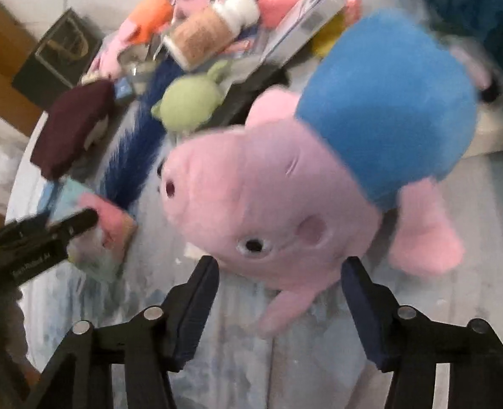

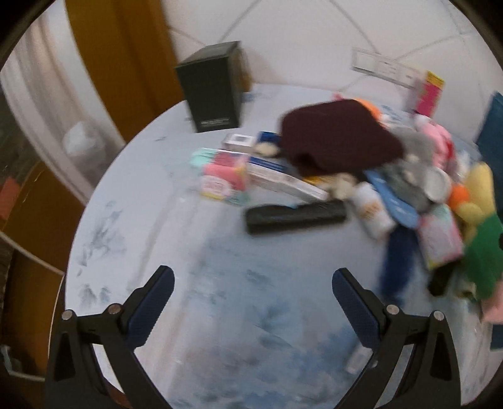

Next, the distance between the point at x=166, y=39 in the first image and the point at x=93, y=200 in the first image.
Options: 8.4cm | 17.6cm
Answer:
17.6cm
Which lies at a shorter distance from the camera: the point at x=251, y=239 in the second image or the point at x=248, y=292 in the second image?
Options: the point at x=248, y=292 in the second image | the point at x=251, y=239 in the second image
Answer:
the point at x=248, y=292 in the second image
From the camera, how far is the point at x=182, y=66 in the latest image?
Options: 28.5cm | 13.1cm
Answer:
28.5cm
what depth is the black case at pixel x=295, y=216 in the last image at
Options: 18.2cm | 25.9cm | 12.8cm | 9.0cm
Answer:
25.9cm
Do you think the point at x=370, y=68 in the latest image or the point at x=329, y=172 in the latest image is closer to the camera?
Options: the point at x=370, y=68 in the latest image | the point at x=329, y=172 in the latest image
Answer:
the point at x=329, y=172 in the latest image
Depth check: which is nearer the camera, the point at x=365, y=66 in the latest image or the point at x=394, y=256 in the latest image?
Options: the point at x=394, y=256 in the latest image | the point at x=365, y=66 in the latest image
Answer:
the point at x=394, y=256 in the latest image
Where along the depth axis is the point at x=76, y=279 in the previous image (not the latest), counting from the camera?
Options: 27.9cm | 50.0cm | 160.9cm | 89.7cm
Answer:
27.9cm
